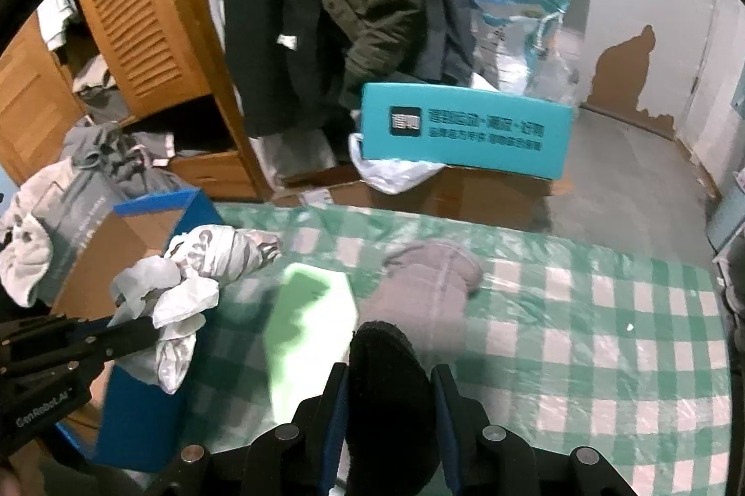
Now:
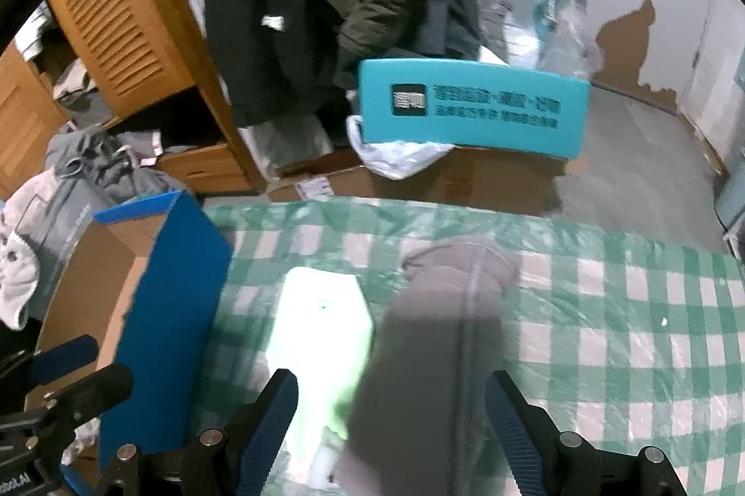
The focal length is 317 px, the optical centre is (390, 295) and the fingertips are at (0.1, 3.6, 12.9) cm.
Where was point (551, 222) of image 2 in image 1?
[521, 234]
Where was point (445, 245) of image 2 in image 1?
[419, 246]
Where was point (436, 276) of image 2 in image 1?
[410, 272]
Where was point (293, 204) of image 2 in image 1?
[295, 209]
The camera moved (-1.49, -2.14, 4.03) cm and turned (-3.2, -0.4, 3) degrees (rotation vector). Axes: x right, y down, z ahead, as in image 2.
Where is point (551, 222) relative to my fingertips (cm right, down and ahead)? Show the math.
Match in image 1: (521, 234)
Lens distortion: too large to triangulate
Estimated depth: about 27.9 cm
Right of the camera: about 15.9 cm
Down from the camera: about -7.2 cm
From the fingertips = (right, down, depth) - fingertips = (15.9, -7.2, 27.9) - (0.1, 3.6, 12.9) = (15.8, -10.8, 15.0) cm
Between the fingers? no
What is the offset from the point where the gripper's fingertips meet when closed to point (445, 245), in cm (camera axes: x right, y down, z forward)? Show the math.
Match in image 1: (419, 246)
Lens distortion: small
With the camera's turn undone = (419, 246) rotated by (3.2, 0.4, -3) degrees = (418, 226)
Parallax in x = 418 - 445 = -27 px
Pixels from centre = 418 - 390 = 28 px
Depth = (focal length * move right - pixels from centre * move ahead) / parallax = (317 * (-1.49) - 28 * 4.03) / (-27) = (-472.33 - 112.84) / (-27) = -585.17 / (-27) = 21.7 cm
Right of the camera = (x - centre x) * depth / focal length = (445 - 390) * 21.7 / 317 = 3.8 cm
Down from the camera = (y - centre y) * depth / focal length = (245 - 295) * 21.7 / 317 = -3.4 cm
From the fingertips = (right, down, depth) - fingertips = (3.8, -3.4, 21.7) - (0.1, 3.6, 12.9) = (3.7, -7.0, 8.8) cm
Between the fingers? no
